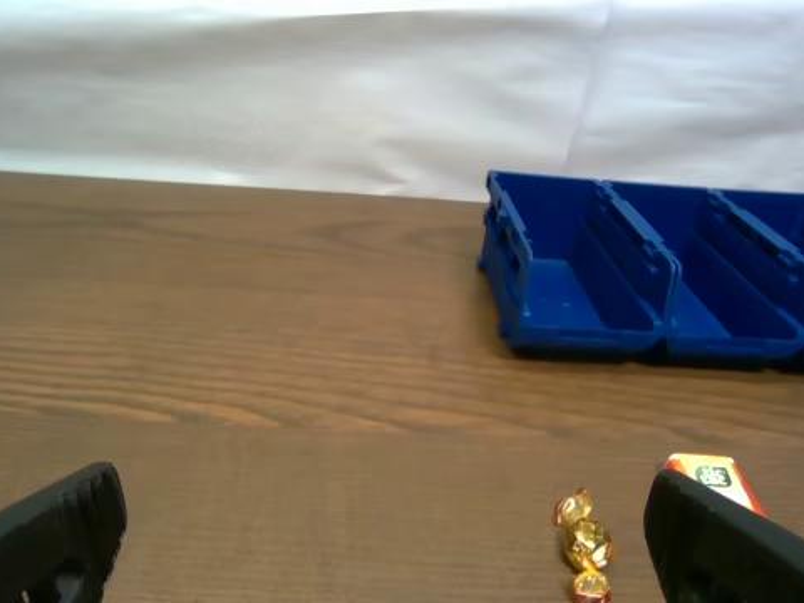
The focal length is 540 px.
In the gripper's camera frame, the direction toward the gold sweet at (582, 545) is down.
The gold sweet at (582, 545) lies to the gripper's right.
